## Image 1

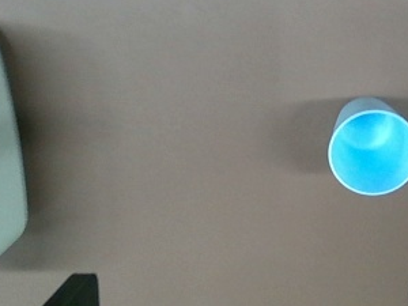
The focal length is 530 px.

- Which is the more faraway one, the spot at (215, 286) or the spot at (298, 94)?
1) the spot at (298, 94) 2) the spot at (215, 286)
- 2
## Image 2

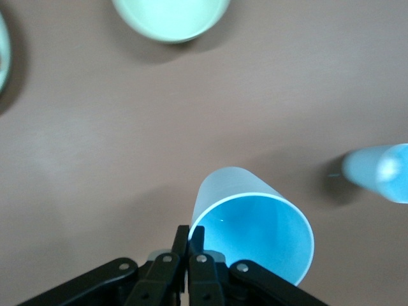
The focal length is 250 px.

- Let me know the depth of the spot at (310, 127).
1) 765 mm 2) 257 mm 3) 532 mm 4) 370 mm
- 4
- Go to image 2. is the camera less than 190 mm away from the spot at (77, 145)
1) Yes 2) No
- 2
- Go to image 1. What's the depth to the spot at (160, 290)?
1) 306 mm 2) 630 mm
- 2
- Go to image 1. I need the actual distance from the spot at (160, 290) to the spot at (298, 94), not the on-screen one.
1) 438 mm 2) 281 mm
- 2
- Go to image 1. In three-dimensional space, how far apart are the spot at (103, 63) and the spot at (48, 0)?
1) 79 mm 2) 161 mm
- 1
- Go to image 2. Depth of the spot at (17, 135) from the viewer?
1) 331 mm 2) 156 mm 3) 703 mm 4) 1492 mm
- 1
